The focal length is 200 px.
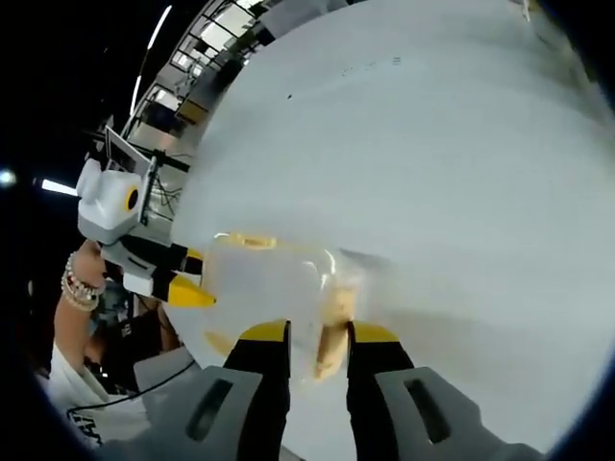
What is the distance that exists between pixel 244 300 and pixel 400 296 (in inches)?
8.31

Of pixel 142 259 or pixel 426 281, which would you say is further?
pixel 142 259

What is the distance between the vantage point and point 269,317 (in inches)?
9.20

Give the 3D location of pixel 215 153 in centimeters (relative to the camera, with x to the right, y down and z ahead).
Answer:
(-27.4, -22.3, 48.3)

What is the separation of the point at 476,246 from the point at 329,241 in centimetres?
14.5

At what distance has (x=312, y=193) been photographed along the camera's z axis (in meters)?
0.241

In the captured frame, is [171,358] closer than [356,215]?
No

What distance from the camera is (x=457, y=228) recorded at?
14.2cm

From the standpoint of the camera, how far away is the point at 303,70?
0.347 metres

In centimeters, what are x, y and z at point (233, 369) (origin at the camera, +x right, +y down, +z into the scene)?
(-3.1, 5.2, 6.1)

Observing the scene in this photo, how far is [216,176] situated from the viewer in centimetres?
43.0

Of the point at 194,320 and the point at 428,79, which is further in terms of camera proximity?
the point at 194,320

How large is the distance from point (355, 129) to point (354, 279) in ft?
0.588

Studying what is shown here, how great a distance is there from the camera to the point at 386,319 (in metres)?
0.161

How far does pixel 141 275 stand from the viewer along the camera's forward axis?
0.463ft

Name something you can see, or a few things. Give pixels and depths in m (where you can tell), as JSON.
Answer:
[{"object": "white table", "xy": [461, 163], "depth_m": 0.147}, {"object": "clear container", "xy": [274, 288]}]

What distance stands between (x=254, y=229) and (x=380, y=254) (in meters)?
0.189

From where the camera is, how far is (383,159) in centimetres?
19.6
